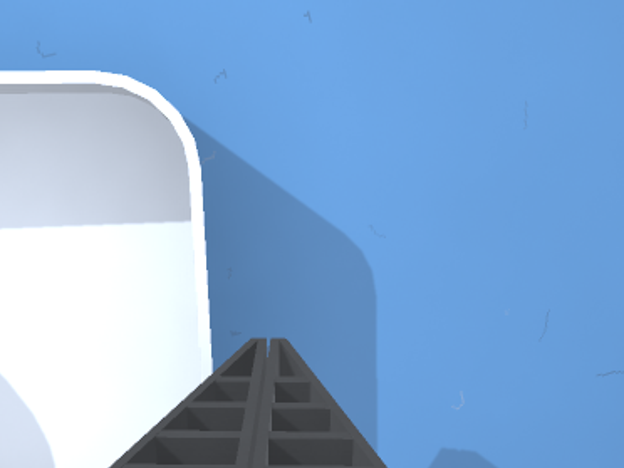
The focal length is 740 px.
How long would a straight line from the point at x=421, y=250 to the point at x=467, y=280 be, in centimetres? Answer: about 1.7 centimeters
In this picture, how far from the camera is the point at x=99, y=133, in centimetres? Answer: about 18.7 centimeters
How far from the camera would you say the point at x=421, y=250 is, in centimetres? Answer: about 20.8 centimeters
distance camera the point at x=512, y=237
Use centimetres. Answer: about 21.2 centimeters
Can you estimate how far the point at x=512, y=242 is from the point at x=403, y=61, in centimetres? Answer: about 6.0 centimeters
